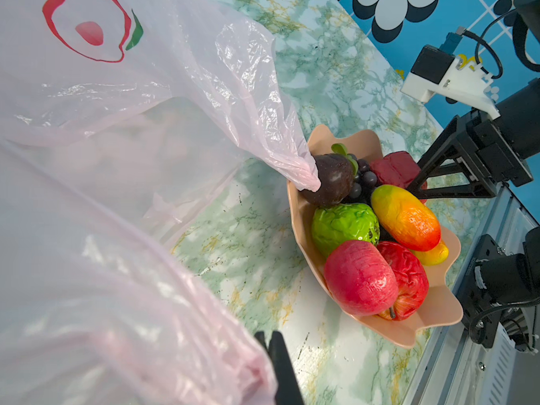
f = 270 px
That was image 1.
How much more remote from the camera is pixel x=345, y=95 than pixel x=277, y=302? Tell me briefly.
Depth difference is 0.215 m.
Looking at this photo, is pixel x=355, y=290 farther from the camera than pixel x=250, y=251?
nope
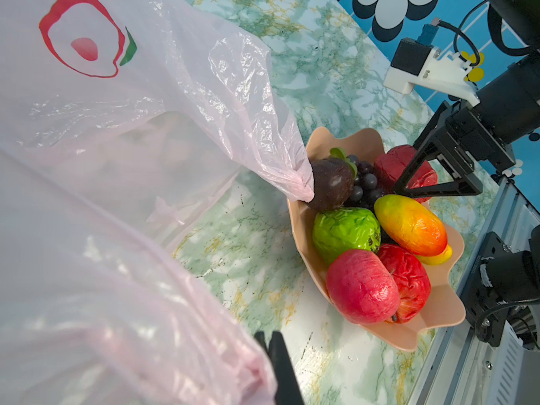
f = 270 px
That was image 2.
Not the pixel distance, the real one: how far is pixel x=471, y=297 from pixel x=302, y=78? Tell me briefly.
That's roughly 0.419 m.
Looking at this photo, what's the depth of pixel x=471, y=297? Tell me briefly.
Depth: 0.408 m.
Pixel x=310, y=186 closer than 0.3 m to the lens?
yep
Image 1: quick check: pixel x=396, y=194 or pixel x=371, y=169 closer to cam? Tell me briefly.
Going with pixel x=396, y=194.
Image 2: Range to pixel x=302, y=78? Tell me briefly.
It's 0.471 m away.
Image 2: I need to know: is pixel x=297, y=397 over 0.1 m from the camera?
nope
